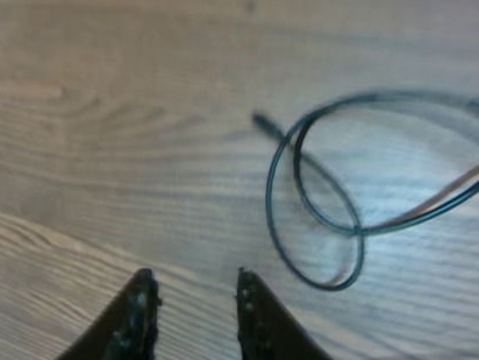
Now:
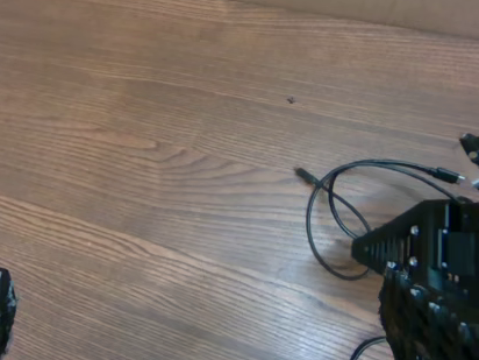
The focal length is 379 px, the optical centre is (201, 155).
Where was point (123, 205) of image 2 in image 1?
[22, 180]
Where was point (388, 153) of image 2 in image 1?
[401, 80]
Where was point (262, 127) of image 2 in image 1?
[205, 55]
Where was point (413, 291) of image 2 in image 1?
on the gripper
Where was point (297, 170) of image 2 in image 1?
[255, 117]
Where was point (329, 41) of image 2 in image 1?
out of view
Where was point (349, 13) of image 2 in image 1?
out of view
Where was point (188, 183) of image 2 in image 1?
[103, 145]
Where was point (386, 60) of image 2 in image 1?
out of view
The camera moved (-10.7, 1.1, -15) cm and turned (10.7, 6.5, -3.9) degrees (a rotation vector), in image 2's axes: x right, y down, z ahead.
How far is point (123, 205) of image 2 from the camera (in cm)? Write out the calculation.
In image 1: (22, 180)
Lens distortion: small
Corrected for the turn = (22, 180) rotated by (-10.7, -6.5, 3.9) degrees = (-44, 242)
Shift in x = -44 − 123 = -167 px
Pixels from centre = -44 − 201 = -245 px
Depth = (focal length × move right − pixels from centre × move ahead) ÷ shift = (379 × (-10.7) − (-245) × (-15)) ÷ (-167) = (-4055.3 − 3675) ÷ (-167) = -7730.3 ÷ (-167) = 46.3 cm
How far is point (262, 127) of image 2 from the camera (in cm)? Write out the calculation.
In image 1: (205, 55)
Lens distortion: small
Corrected for the turn = (205, 55) rotated by (-10.7, -6.5, 3.9) degrees = (167, 127)
Shift in x = 167 − 262 = -95 px
Pixels from centre = 167 − 201 = -34 px
Depth = (focal length × move right − pixels from centre × move ahead) ÷ shift = (379 × (-10.7) − (-34) × (-15)) ÷ (-95) = (-4055.3 − 510) ÷ (-95) = -4565.3 ÷ (-95) = 48.1 cm
